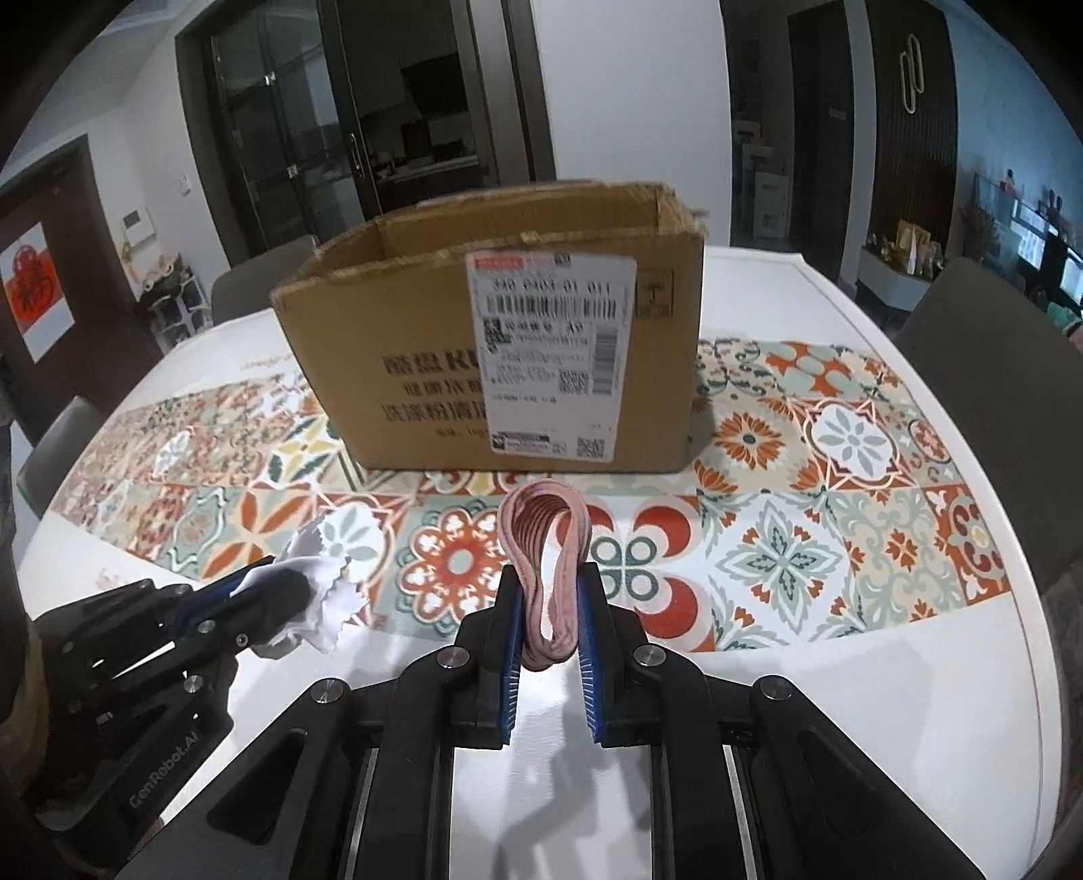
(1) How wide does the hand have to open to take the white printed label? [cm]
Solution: approx. 7.2 centimeters
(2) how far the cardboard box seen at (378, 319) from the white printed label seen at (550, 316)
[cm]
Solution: approx. 8.7 centimeters
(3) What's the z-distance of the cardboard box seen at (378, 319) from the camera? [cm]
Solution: approx. 18.9 centimeters
